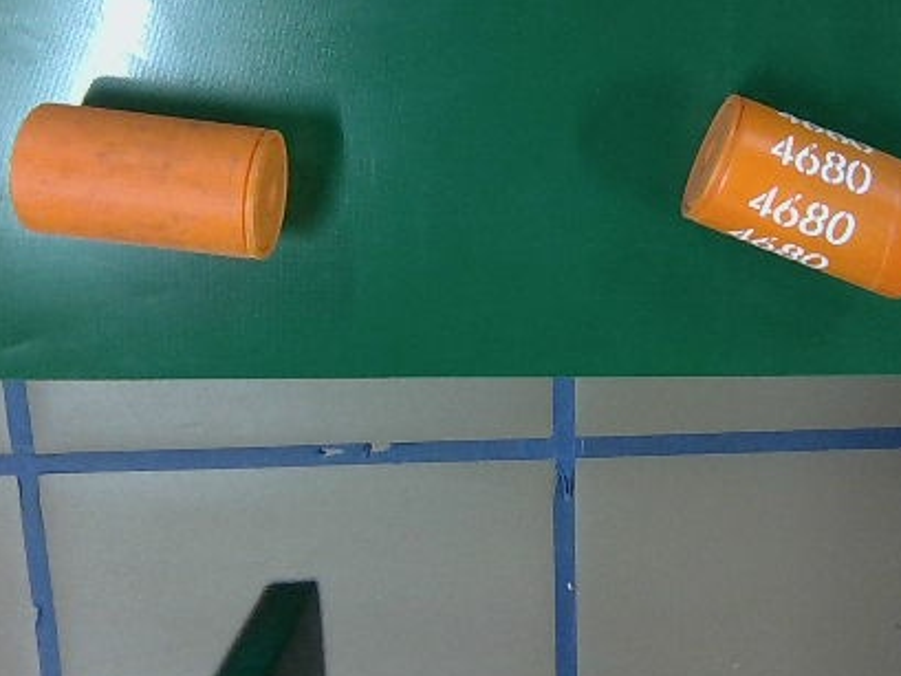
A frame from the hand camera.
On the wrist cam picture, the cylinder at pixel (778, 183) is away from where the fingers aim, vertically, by 5.3 centimeters up.
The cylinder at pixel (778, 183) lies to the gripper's right.
